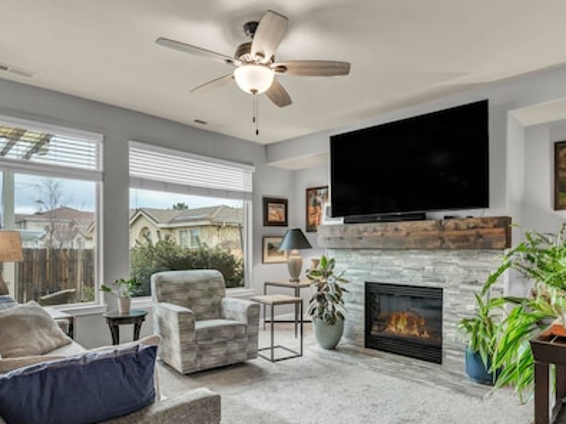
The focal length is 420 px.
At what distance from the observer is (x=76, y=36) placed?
2.97 metres

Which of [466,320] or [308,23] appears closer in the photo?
[308,23]

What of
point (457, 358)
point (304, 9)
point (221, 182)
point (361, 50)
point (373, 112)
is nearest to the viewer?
point (304, 9)

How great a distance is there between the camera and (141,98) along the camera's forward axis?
4.19m

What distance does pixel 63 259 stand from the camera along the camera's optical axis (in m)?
4.09

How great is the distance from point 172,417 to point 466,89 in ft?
12.1

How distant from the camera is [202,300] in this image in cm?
419

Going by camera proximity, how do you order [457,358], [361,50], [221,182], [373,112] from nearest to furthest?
[361,50] → [457,358] → [373,112] → [221,182]

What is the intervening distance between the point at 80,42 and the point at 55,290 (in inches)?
89.9

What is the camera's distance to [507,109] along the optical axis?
363cm

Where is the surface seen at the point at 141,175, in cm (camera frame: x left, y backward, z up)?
(155, -467, 38)

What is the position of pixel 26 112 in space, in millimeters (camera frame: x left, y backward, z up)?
(2298, -3880, 878)

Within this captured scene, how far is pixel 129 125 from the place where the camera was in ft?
15.0

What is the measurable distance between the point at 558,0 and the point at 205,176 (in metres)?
3.87

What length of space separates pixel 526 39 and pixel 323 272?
2761mm

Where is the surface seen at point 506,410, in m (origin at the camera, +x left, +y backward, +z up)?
(-1.53, -2.75, -1.36)

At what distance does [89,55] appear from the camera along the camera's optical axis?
3257 millimetres

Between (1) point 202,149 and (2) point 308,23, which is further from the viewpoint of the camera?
(1) point 202,149

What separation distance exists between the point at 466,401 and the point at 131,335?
10.8ft

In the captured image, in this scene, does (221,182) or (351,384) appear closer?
(351,384)

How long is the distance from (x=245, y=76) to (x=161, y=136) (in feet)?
7.95

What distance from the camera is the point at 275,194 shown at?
605 cm

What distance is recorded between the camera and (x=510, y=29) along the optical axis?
280cm
